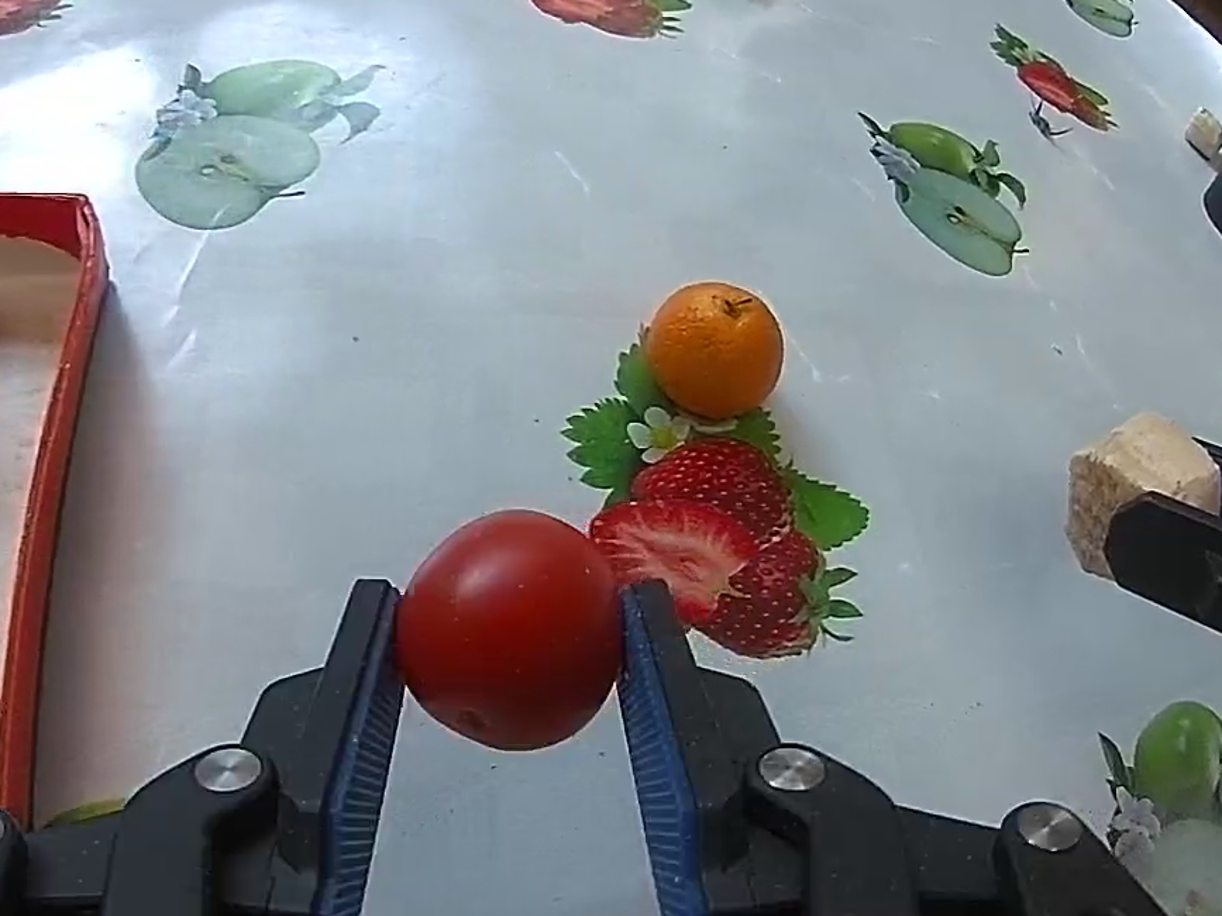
Q1. Reading this image like a line of English text, which would you reach first, the red tomato @ 506,636 or the orange @ 709,343?
A1. The red tomato

Q2. Compared with the orange @ 709,343, does the red tomato @ 506,636 need the focus ring turned more toward infinity?
A2. No

Q3. Suppose a leash fixed at the camera lets a toy go as far as the red tomato @ 506,636 at most. Could the toy get to the orange @ 709,343?
A3. No

Q4. If the red tomato @ 506,636 had been mistakenly moved to exactly where the orange @ 709,343 is, which way would it need to go back in the image, left or right?
A4. Left

